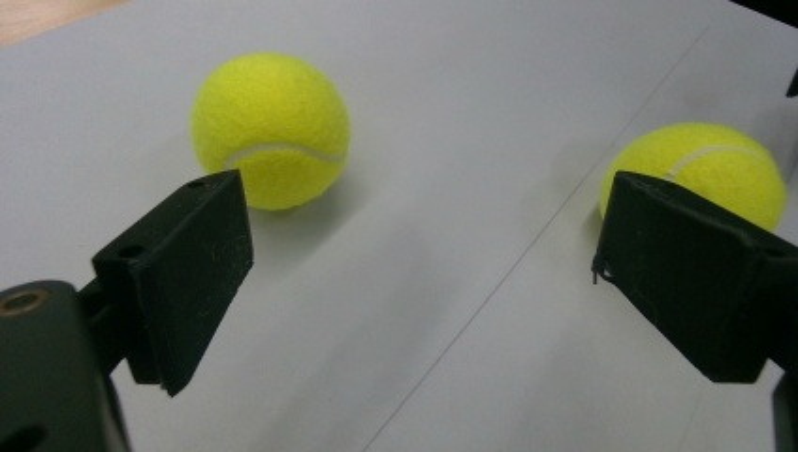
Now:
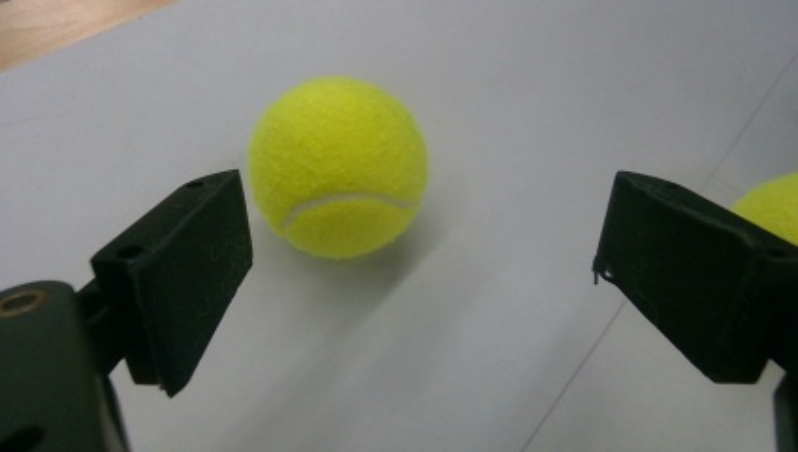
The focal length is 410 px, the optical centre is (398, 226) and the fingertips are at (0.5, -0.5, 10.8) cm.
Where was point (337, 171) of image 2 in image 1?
[261, 124]
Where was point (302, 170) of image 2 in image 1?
[232, 124]
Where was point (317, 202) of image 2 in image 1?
[246, 152]
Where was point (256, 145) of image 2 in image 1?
[196, 108]
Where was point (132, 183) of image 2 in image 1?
[91, 156]
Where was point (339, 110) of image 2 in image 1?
[264, 75]
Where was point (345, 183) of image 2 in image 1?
[269, 134]
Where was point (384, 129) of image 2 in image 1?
[304, 91]
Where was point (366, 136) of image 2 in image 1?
[287, 96]
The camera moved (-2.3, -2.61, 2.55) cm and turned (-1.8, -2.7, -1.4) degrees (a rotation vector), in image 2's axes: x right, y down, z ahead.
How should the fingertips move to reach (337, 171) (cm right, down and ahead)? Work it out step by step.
Same point in image 1: (261, 124)
Lens distortion: small
Without the rotation = (261, 124) rotated by (1.8, 2.7, 1.4) degrees = (284, 109)
Disparity in y = 109 − 171 = -62 px
Pixels from centre = 109 − 226 = -117 px
Depth = (focal length × move down − pixels from centre × move ahead) ÷ disparity = (410 × (-2.61) − (-117) × 2.55) ÷ (-62) = (-1070.1 − (-298.35)) ÷ (-62) = -771.75 ÷ (-62) = 12.4 cm
Right of the camera = (x − centre x) × depth ÷ focal length = (337 − 398) × 12.4 ÷ 410 = -1.8 cm
Down from the camera = (y − centre y) × depth ÷ focal length = (171 − 226) × 12.4 ÷ 410 = -1.7 cm
From the fingertips = (right, down, depth) − fingertips = (-1.8, -1.7, 12.4) − (0.5, -0.5, 10.8) = (-2.3, -1.2, 1.6) cm
Between the fingers? no
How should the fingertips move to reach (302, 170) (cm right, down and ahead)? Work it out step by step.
Same point in image 1: (232, 124)
Lens distortion: small
Without the rotation = (232, 124) rotated by (1.8, 2.7, 1.4) degrees = (255, 108)
Disparity in y = 108 − 170 = -62 px
Pixels from centre = 108 − 226 = -118 px
Depth = (focal length × move down − pixels from centre × move ahead) ÷ disparity = (410 × (-2.61) − (-118) × 2.55) ÷ (-62) = (-1070.1 − (-300.9)) ÷ (-62) = -769.2 ÷ (-62) = 12.4 cm
Right of the camera = (x − centre x) × depth ÷ focal length = (302 − 398) × 12.4 ÷ 410 = -2.9 cm
Down from the camera = (y − centre y) × depth ÷ focal length = (170 − 226) × 12.4 ÷ 410 = -1.7 cm
From the fingertips = (right, down, depth) − fingertips = (-2.9, -1.7, 12.4) − (0.5, -0.5, 10.8) = (-3.4, -1.2, 1.6) cm
Between the fingers? no
